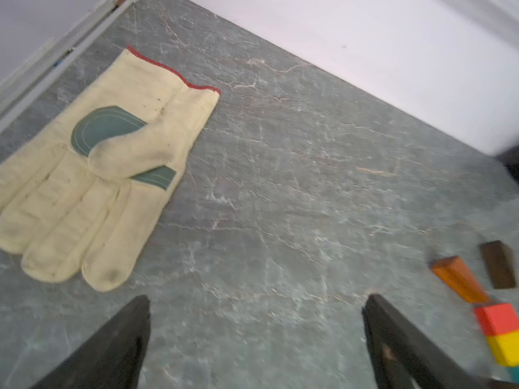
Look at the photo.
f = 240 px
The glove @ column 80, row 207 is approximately 13.4 cm in width.
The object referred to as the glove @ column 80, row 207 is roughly 24.8 cm long.
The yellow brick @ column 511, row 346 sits 29.7 cm from the camera.
